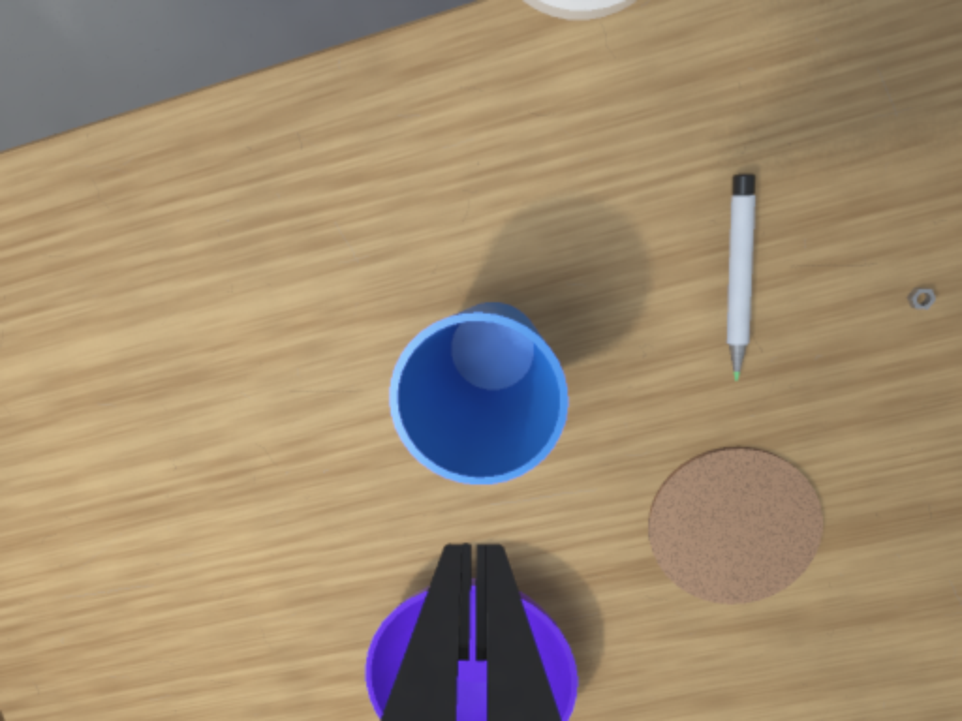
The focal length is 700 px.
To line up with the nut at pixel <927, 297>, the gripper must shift right.
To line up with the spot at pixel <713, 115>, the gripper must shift right.
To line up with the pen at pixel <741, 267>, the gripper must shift right.
